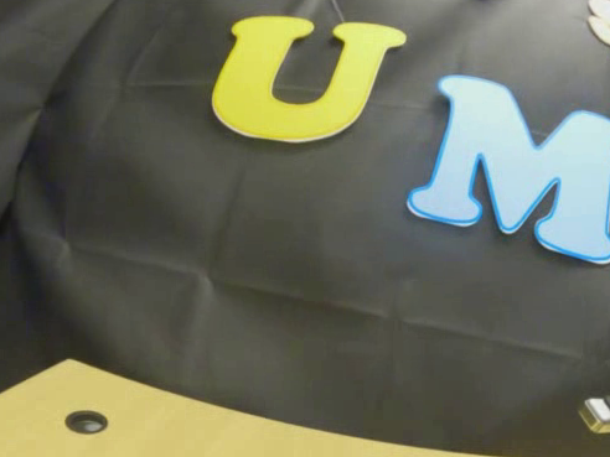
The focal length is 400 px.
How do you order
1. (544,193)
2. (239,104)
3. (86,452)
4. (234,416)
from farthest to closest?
(239,104), (544,193), (234,416), (86,452)

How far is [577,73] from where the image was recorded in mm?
697

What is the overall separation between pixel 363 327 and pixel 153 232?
0.467m

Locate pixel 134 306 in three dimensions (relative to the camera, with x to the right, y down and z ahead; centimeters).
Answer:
(-35.3, 15.7, 74.6)

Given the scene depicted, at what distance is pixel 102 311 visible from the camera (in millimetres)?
755

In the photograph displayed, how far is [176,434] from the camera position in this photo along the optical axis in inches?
17.61

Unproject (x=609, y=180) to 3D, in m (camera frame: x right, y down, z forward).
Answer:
(0.601, -0.157, 0.640)

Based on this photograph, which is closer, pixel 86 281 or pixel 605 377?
pixel 605 377

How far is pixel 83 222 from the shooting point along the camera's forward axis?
0.792 m

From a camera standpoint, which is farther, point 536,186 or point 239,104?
point 239,104

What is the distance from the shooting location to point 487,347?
641 millimetres

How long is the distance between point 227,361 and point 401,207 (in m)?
0.458

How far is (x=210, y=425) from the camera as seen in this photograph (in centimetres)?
49.6

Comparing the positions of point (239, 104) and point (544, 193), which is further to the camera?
point (239, 104)

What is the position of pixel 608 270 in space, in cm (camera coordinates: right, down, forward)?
(59.8, 6.1, 62.3)

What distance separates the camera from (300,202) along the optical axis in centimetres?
73.6

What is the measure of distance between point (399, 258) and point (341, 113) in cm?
34.6

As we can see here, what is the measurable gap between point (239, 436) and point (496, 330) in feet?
1.633

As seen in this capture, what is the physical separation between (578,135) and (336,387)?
2.497ft

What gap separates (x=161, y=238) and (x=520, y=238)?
0.688 meters

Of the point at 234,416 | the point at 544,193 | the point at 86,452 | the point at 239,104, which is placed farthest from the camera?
the point at 239,104

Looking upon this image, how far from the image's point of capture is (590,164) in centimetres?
65.3

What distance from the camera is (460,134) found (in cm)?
71.3
